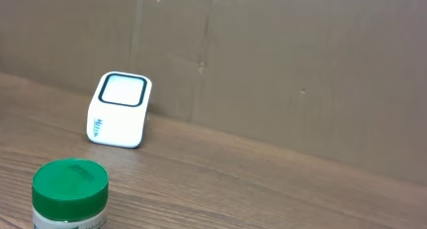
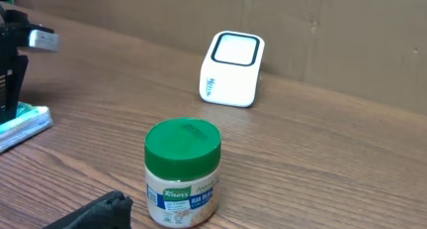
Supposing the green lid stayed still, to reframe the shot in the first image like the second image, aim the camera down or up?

down

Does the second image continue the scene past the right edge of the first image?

no

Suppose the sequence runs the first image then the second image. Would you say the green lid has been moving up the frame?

yes

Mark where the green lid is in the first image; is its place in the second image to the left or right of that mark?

right

